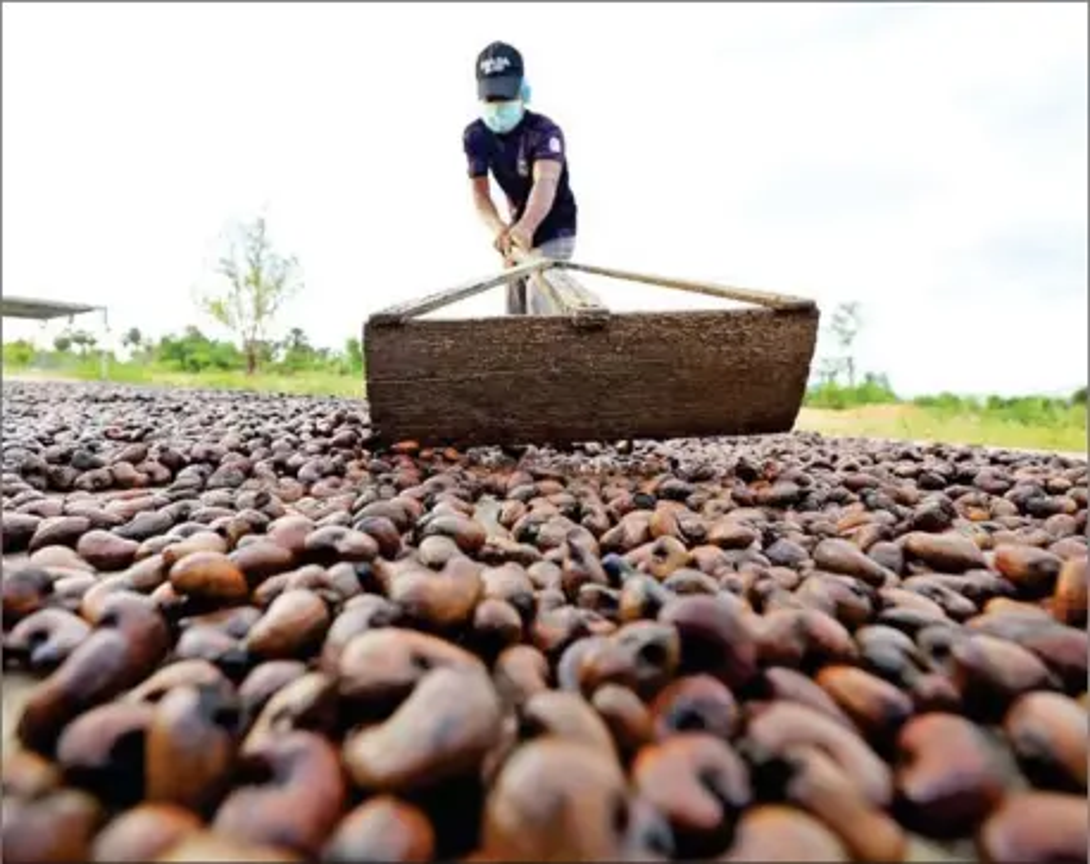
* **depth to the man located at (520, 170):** 4.1 m
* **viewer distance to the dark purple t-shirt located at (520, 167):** 4.1 m
